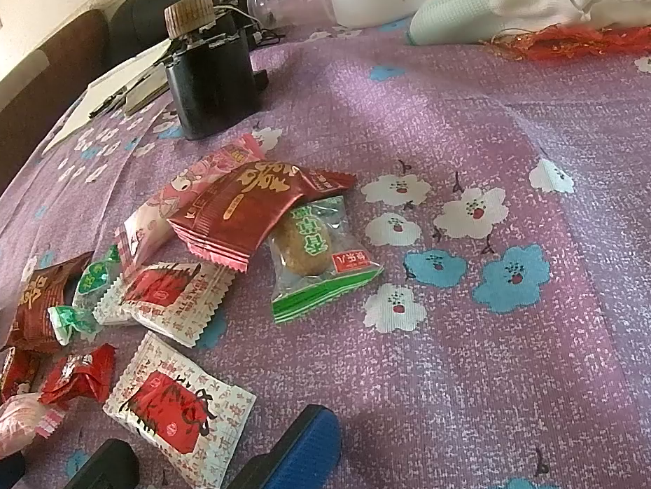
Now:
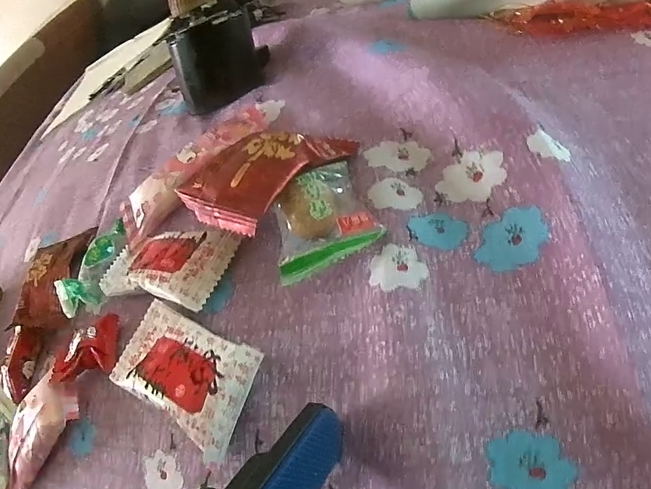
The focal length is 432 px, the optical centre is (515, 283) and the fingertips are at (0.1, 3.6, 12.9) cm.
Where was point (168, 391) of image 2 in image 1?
[160, 428]
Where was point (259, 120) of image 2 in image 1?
[255, 148]
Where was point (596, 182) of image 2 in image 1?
[598, 215]
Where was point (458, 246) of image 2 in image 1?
[457, 283]
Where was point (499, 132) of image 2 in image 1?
[501, 166]
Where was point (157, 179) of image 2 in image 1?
[152, 206]
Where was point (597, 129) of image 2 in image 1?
[600, 160]
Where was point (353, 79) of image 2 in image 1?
[351, 107]
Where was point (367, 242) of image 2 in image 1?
[363, 280]
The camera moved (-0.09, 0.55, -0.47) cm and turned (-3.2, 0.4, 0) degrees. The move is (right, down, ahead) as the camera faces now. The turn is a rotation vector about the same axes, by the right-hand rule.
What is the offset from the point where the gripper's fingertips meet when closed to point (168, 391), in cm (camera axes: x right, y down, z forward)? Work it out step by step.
Match in image 1: (160, 428)
Lens distortion: too large to triangulate
Depth by eye ~ 10.3 cm
Right of the camera ~ -11.3 cm
Down from the camera ~ 3.5 cm
From the fingertips = (right, down, depth) - fingertips = (-11.3, 3.5, 10.3) - (0.1, 3.6, 12.9) = (-11.4, -0.1, -2.6) cm
Between the fingers? no
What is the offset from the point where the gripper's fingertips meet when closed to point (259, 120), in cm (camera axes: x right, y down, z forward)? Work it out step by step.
Match in image 1: (255, 148)
Lens distortion: too large to triangulate
Depth by eye ~ 19.1 cm
Right of the camera ~ -13.8 cm
Down from the camera ~ -8.8 cm
From the fingertips = (right, down, depth) - fingertips = (-13.8, -8.8, 19.1) - (0.1, 3.6, 12.9) = (-13.9, -12.4, 6.2) cm
Between the fingers? no
